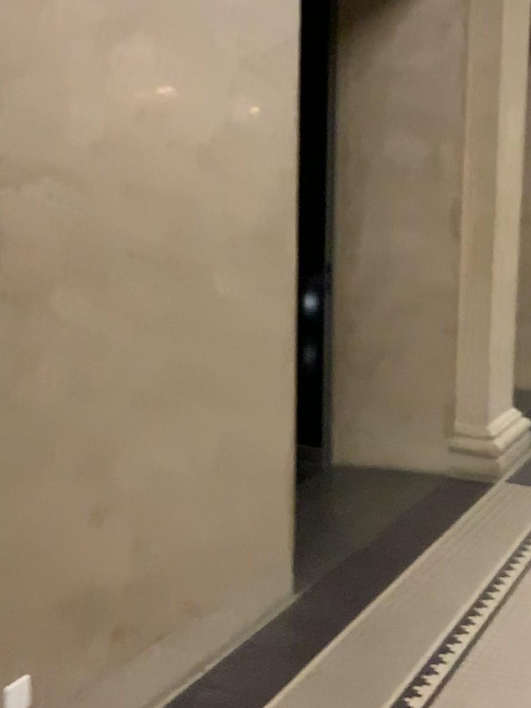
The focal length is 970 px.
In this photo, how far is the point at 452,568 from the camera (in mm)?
3883

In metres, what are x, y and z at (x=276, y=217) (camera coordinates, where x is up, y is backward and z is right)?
(0.47, -3.31, 0.04)

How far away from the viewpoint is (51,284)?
2331mm

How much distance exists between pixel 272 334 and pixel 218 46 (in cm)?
100

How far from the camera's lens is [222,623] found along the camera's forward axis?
3245 millimetres

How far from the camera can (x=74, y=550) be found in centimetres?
251

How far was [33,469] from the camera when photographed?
7.66ft

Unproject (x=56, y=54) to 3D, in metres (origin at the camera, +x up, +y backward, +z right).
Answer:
(0.71, -2.26, -0.50)

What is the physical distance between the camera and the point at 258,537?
3432 mm

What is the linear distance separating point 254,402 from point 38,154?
4.34 ft

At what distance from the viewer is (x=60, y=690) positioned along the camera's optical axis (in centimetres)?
252

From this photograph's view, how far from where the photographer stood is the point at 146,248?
2.66 metres

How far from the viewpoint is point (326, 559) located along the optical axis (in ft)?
13.0

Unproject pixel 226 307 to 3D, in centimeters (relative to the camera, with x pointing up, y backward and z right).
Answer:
(15, -308, -12)
